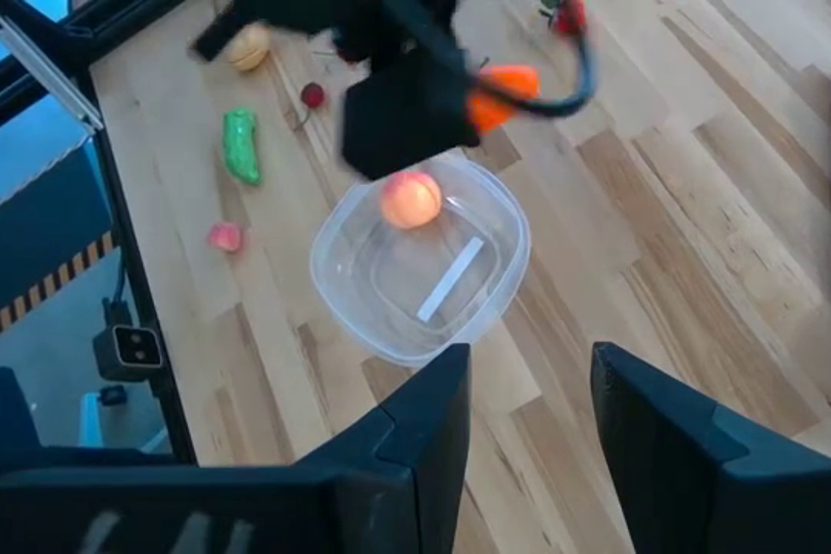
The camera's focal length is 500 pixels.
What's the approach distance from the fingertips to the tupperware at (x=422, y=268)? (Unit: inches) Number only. 13.3
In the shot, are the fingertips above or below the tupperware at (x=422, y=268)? Below.
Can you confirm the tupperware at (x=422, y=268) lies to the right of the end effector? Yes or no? No.
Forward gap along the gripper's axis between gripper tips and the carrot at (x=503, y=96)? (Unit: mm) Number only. 171
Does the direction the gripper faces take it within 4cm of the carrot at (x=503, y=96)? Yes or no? No.
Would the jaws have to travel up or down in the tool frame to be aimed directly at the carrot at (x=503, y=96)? up
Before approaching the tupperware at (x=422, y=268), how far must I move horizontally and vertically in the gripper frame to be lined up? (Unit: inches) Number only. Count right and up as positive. [-2.8, -3.8]
